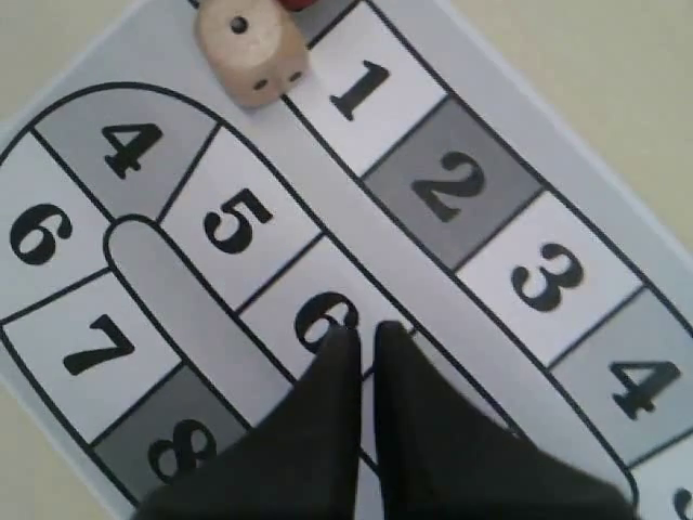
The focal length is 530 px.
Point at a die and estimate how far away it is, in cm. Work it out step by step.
Position in the image: (252, 47)
Edges: (211, 66), (291, 18)
Apparent size = sqrt((291 - 211)**2 + (66 - 18)**2) = 93 px
Real size ~ 2.9 cm
Depth = focal length * real size / apparent size = 530 * 2.9 / 93 = 16.5 cm
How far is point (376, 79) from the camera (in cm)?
19.4
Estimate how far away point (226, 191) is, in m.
0.195
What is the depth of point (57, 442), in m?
0.194
